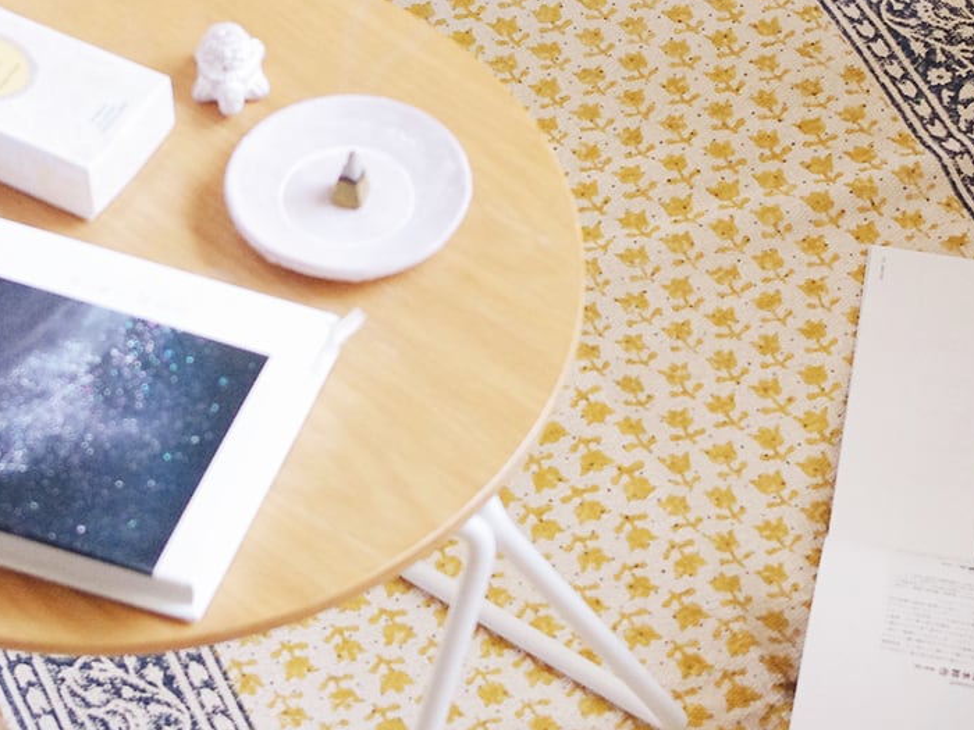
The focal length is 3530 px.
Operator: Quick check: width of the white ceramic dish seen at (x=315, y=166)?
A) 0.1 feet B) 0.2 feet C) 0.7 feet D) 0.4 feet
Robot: D)
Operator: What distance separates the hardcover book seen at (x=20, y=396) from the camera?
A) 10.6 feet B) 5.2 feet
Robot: B)
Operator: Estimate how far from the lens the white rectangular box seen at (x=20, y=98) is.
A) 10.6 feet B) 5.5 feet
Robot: B)
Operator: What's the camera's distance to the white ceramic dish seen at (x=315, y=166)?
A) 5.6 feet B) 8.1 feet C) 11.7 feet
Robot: A)
